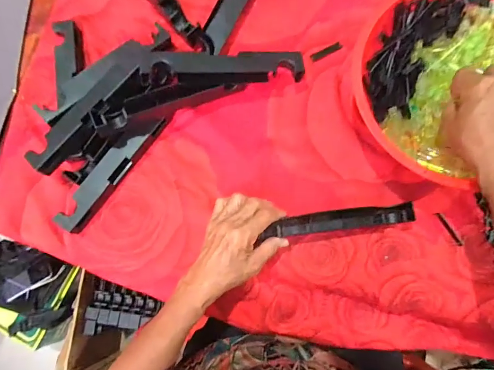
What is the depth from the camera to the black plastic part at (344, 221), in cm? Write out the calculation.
Edges: (261, 233), (413, 209)
Physical size across the view ~ 18.5 cm
Size in the image = sqrt((413 - 261)**2 + (233 - 209)**2) = 154 px
Focal length ~ 330 px
Depth = focal length * physical size / size in the image = 330 * 18.5 / 154 = 39.6 cm
